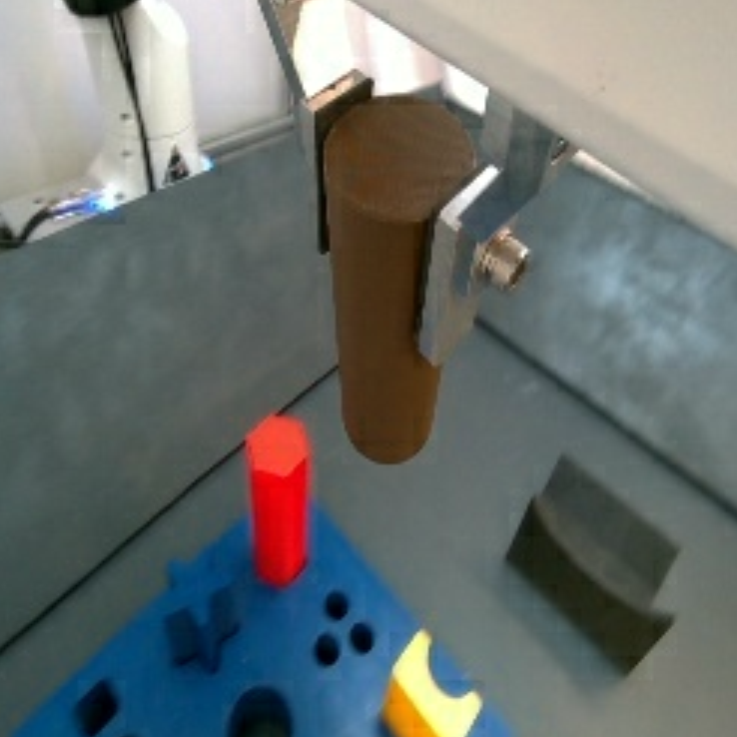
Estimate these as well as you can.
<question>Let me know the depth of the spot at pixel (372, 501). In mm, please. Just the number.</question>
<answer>474</answer>
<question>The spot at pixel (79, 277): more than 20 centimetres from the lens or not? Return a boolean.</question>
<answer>true</answer>
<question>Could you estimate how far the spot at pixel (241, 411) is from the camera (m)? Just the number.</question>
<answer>0.488</answer>
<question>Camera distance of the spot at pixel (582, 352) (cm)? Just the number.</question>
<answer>59.9</answer>
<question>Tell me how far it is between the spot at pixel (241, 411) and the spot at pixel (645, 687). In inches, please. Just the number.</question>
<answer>16.3</answer>
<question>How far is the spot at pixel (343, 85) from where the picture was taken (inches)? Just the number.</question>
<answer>5.2</answer>
